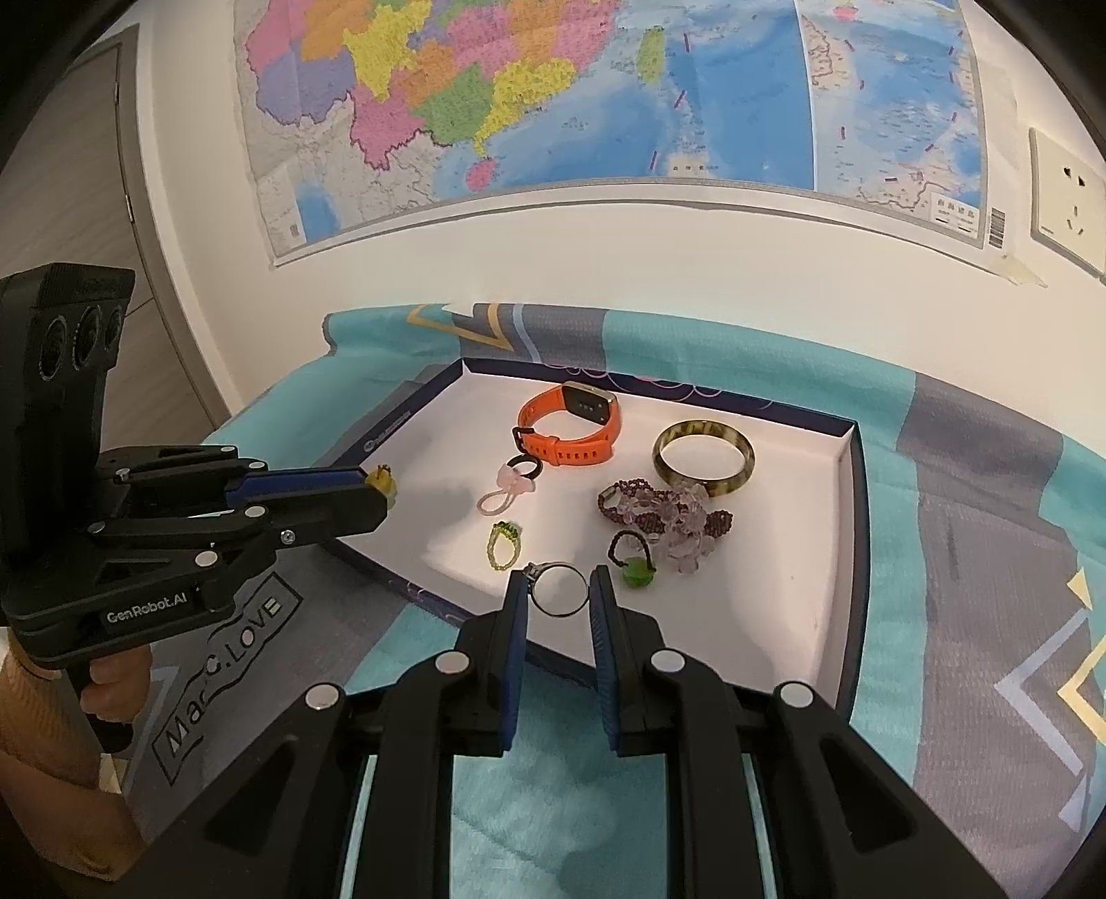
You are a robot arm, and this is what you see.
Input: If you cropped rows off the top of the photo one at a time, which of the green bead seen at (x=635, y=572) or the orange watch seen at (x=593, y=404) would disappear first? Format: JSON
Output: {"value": "the orange watch"}
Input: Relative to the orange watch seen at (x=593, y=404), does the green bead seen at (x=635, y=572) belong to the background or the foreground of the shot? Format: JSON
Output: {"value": "the foreground"}
